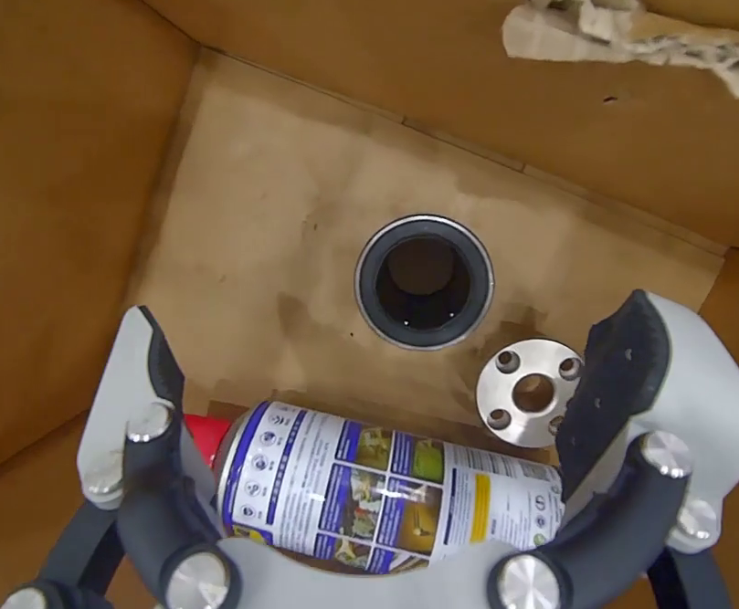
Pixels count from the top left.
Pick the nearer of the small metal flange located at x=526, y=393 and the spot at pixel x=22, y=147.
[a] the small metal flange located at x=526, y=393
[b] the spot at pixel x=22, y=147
[b]
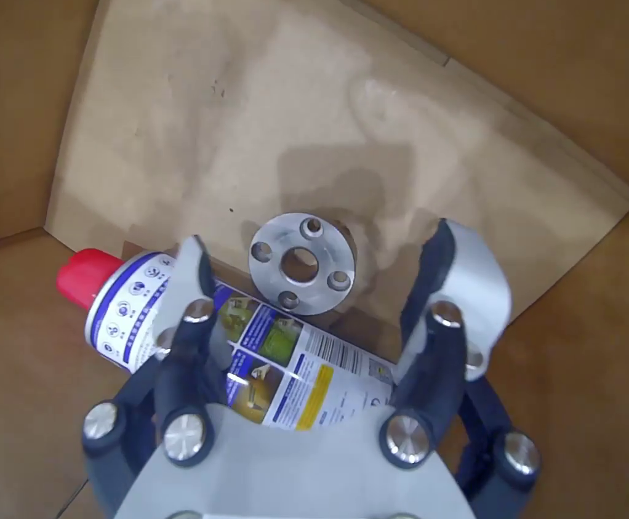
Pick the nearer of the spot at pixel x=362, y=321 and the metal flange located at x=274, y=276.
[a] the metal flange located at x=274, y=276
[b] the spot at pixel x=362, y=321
[a]
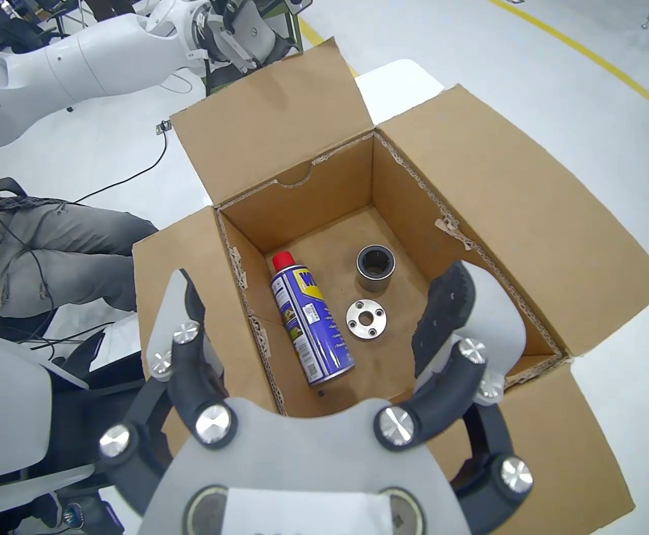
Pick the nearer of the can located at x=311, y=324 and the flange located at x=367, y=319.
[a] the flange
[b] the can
[b]
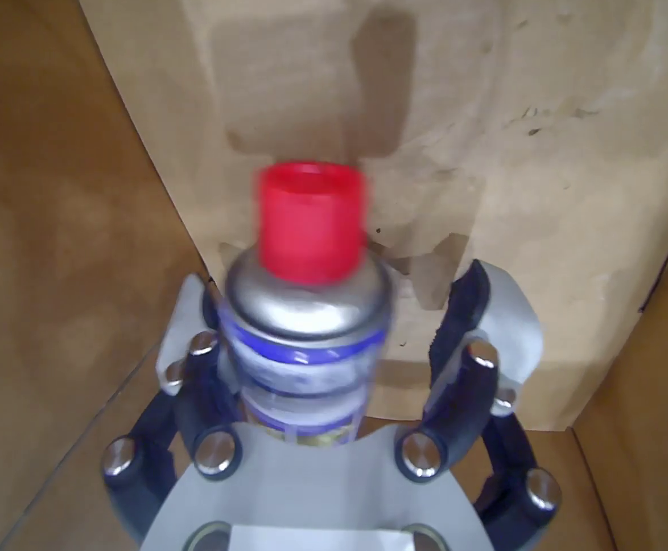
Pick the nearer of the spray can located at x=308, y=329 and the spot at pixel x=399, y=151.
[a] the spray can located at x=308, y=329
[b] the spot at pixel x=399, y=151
[a]
